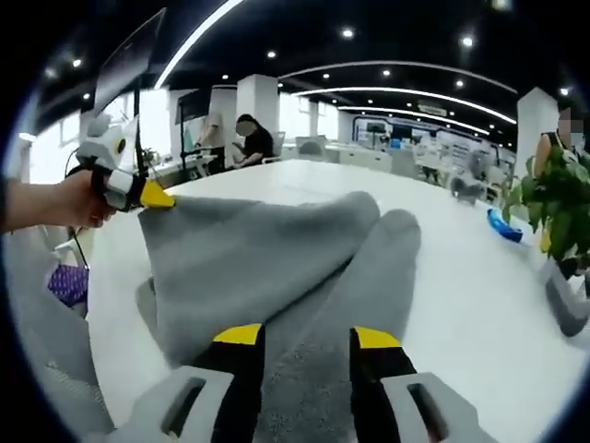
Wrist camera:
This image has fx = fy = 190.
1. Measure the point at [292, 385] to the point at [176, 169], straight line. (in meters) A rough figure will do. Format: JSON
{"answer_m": 2.31}
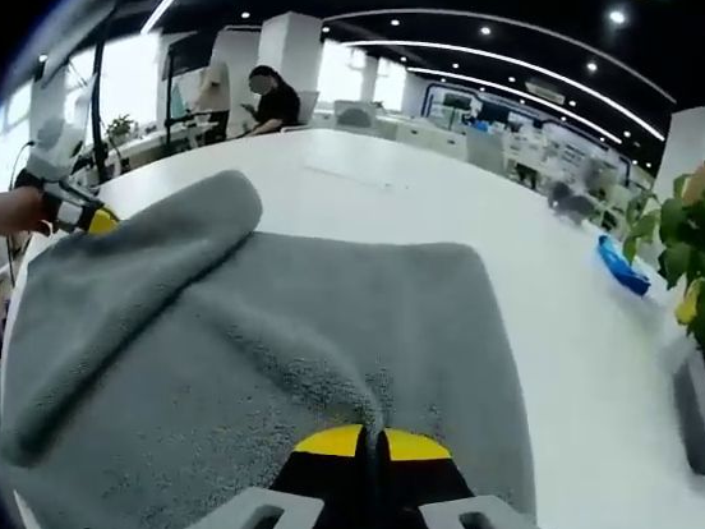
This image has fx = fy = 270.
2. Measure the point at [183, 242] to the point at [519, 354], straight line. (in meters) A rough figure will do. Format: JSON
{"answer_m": 0.27}
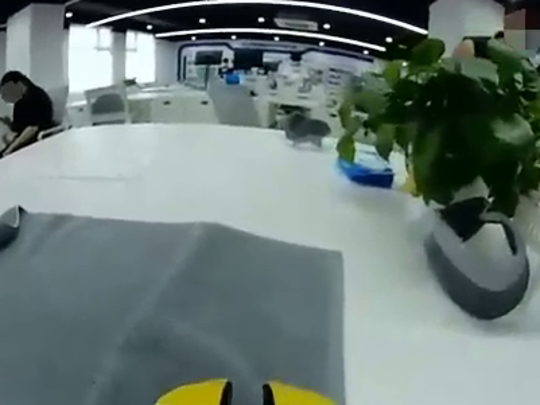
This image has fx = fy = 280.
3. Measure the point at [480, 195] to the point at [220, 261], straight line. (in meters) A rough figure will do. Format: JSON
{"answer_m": 0.33}
